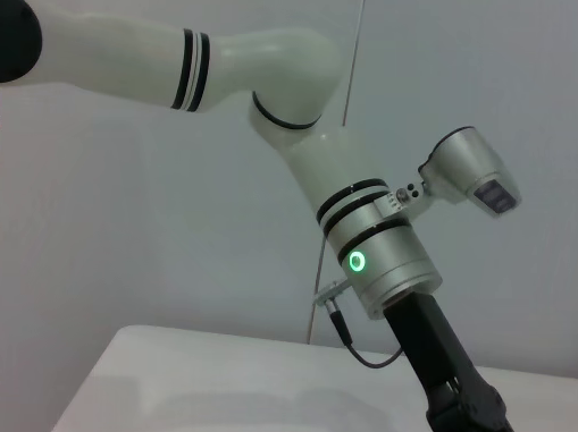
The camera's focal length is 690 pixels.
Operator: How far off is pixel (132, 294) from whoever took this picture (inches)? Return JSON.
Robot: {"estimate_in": 31.7}
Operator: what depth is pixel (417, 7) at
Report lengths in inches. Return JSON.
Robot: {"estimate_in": 29.8}
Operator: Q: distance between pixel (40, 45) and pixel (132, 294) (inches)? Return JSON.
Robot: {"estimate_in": 17.5}
